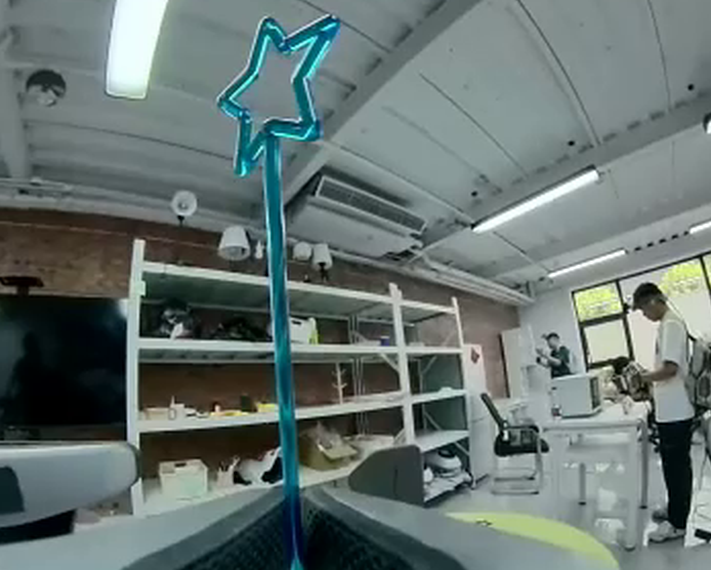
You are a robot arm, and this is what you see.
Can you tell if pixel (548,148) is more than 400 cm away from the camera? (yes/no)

no

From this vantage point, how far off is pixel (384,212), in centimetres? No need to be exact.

The depth is 280 cm.

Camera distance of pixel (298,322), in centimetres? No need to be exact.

The camera is 195 cm from pixel (298,322).

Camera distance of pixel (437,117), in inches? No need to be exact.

Estimated at 86 in.

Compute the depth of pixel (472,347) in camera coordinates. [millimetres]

Its depth is about 3408 mm.

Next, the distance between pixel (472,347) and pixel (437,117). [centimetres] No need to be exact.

It's about 235 cm.

